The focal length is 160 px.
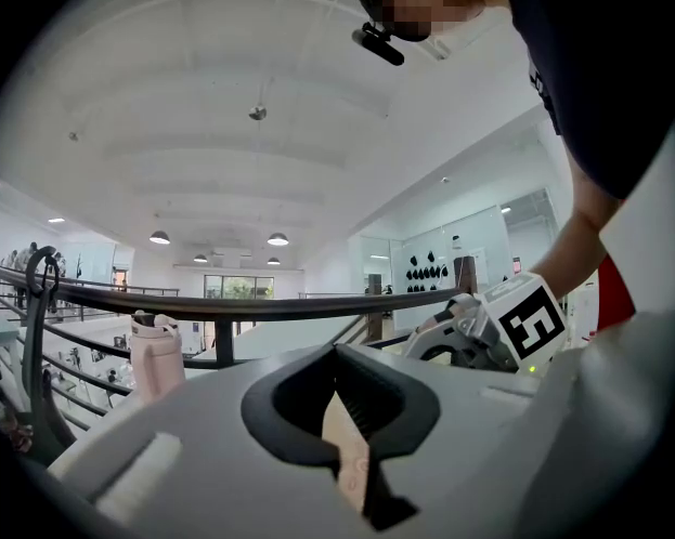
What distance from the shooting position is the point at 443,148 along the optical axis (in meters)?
1.249

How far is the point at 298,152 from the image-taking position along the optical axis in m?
2.823

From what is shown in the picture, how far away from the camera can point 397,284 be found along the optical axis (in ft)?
14.202

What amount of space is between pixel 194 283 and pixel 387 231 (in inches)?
299.48

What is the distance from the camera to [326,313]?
0.660 meters

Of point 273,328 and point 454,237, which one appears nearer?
point 454,237

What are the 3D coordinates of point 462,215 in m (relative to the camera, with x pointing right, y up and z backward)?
(2.625, 1.114, -2.861)

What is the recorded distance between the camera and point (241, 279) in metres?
5.784

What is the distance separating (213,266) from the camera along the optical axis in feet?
18.743

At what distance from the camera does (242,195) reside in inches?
151.79

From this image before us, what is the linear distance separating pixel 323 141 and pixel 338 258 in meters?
2.765

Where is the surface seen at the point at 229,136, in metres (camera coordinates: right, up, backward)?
(-1.981, 2.425, -2.132)

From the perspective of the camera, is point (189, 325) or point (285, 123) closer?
point (285, 123)

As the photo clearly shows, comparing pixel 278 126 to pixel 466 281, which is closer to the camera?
pixel 466 281

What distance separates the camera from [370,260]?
170.19 inches

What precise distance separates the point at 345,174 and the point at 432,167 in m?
2.328

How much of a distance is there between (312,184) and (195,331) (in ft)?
27.736

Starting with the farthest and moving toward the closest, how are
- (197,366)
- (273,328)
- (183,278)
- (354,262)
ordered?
(183,278) → (354,262) → (273,328) → (197,366)

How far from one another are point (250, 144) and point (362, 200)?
2431 millimetres

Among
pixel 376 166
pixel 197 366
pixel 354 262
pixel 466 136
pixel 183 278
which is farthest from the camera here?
pixel 183 278

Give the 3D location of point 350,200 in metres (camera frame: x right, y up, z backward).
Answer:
(0.264, 1.390, -3.131)

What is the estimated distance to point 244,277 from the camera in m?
5.840

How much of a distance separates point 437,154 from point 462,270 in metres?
1.214
